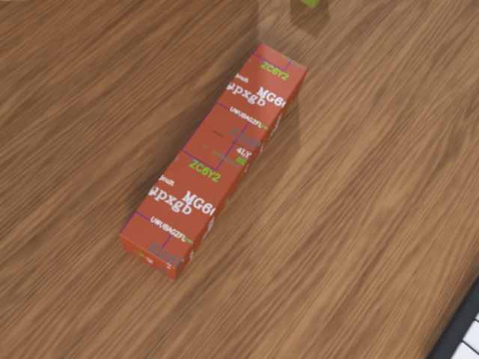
Operator: What is the depth value of pixel (x=281, y=157), in inches?
Robot: approximately 15.5 inches
Operator: How far is pixel (x=258, y=157) away from the box at pixel (x=212, y=163), in inches?
Robot: approximately 2.3 inches
Operator: depth of pixel (x=478, y=311)
I need it in inches.
Robot: approximately 13.6 inches
Operator: Tell me how far into the scene pixel (x=230, y=116) sits, measured from the camera. I need it in inches.
Robot: approximately 14.2 inches
